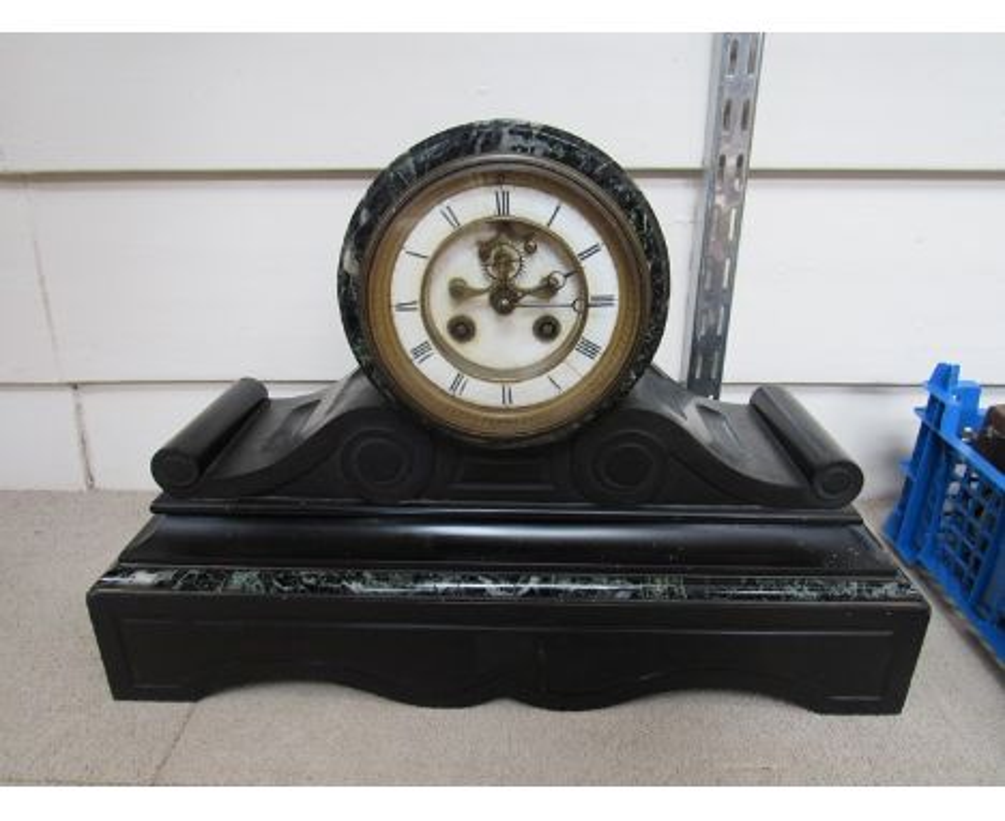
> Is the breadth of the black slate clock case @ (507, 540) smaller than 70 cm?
yes
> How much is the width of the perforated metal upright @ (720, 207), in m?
I'd estimate 0.028 m.
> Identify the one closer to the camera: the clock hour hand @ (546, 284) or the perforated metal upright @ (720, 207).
The clock hour hand is closest.
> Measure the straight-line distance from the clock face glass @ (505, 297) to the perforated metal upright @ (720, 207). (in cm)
Straight line: 25.9 cm.
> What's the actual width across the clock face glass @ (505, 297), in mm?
I'd put it at 154 mm.
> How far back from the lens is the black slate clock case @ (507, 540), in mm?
Roughly 573 mm from the viewpoint.
